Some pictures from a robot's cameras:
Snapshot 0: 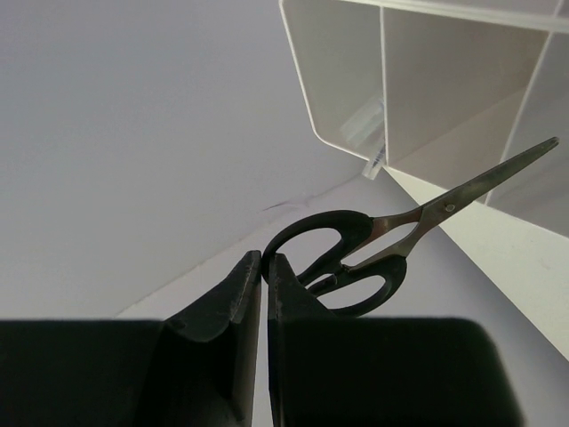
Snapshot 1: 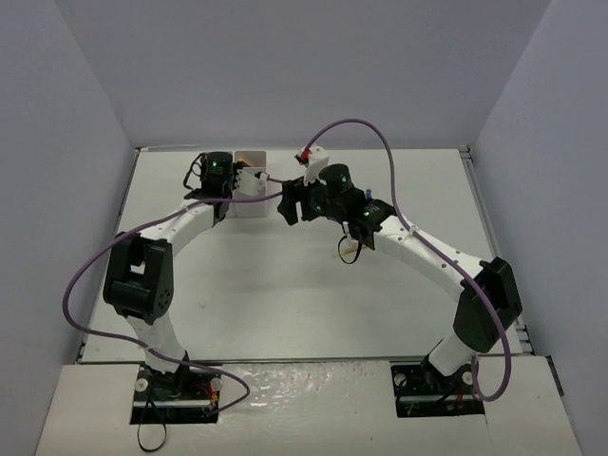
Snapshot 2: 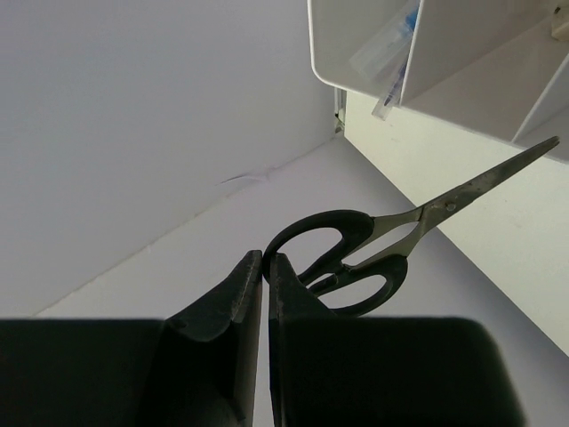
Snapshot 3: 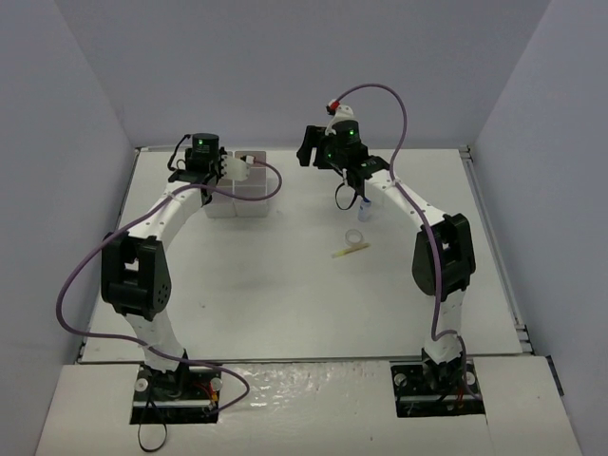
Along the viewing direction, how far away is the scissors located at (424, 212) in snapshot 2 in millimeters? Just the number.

135

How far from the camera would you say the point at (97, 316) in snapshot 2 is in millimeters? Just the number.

446

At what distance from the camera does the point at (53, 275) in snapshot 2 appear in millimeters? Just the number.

421

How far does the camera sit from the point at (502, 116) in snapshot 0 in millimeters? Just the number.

196

